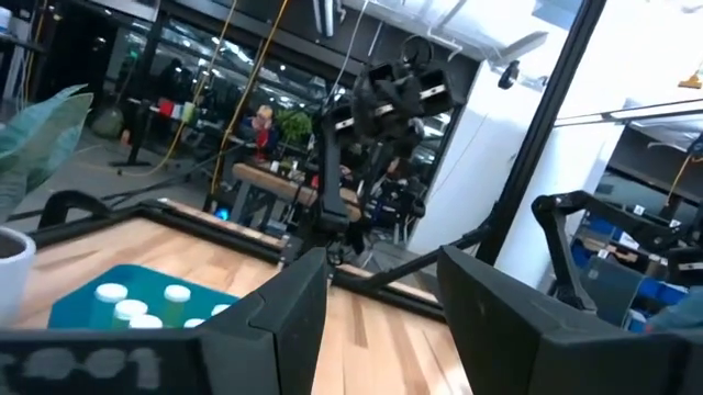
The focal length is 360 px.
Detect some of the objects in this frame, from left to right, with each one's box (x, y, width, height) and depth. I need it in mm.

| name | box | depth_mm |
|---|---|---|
| white plant pot | [0, 227, 36, 101] | 354 |
| green leafy plant | [0, 86, 93, 136] | 297 |
| wooden workbench | [16, 219, 455, 176] | 577 |
| teal tray | [48, 264, 190, 66] | 338 |
| vial with white cap | [89, 283, 38, 46] | 346 |
| vial with white cap | [113, 300, 35, 29] | 335 |
| vial with white cap | [129, 314, 34, 15] | 326 |
| vial with white cap | [161, 284, 30, 44] | 391 |
| wooden workbench | [232, 163, 129, 59] | 2230 |
| green leafy plant | [278, 110, 34, 32] | 2854 |

